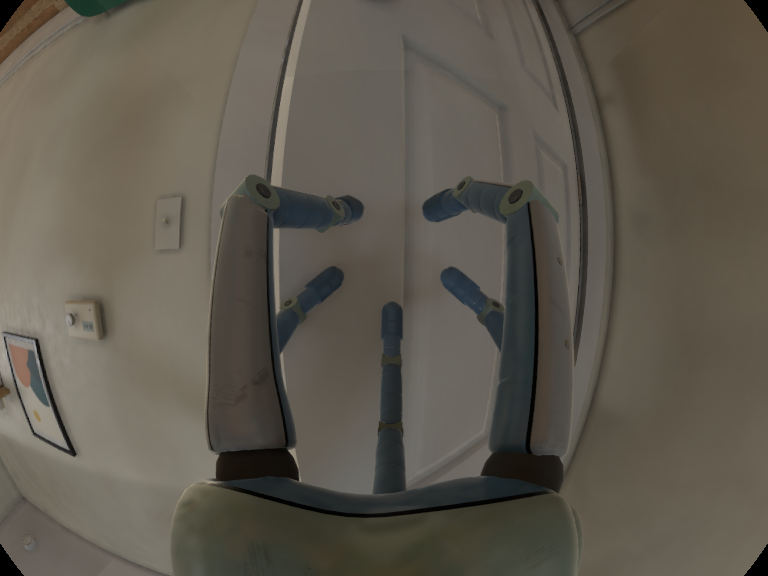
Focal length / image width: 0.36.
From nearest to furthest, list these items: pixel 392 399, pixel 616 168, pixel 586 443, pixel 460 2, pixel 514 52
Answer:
pixel 392 399, pixel 460 2, pixel 514 52, pixel 616 168, pixel 586 443

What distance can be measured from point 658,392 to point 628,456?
263mm

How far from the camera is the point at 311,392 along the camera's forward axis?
0.725 ft

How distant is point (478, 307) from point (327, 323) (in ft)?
0.410

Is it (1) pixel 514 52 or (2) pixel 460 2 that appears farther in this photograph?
(1) pixel 514 52

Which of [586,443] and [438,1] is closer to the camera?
[438,1]

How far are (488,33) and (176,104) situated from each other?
709mm

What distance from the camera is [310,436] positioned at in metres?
0.223

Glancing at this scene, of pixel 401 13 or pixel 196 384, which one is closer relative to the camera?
pixel 401 13

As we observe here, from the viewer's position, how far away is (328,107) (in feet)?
0.663

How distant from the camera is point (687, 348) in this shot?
17.23 inches

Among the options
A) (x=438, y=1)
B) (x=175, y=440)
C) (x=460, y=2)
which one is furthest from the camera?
(x=175, y=440)

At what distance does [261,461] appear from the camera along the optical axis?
34 millimetres

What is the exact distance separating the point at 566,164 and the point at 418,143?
1.943 feet

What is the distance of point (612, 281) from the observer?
2.452 ft

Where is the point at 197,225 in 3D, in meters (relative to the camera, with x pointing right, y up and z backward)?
(-0.391, 0.131, -0.482)

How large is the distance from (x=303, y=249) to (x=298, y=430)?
6.15 inches

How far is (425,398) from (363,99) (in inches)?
13.06

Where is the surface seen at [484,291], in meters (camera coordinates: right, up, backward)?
(0.138, -0.005, -0.365)

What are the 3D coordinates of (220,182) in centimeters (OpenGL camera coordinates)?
(-32.8, 21.2, -46.4)

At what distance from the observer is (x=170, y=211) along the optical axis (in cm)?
45.7

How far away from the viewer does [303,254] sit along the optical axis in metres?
0.207

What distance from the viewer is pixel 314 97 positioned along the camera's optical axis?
193 mm
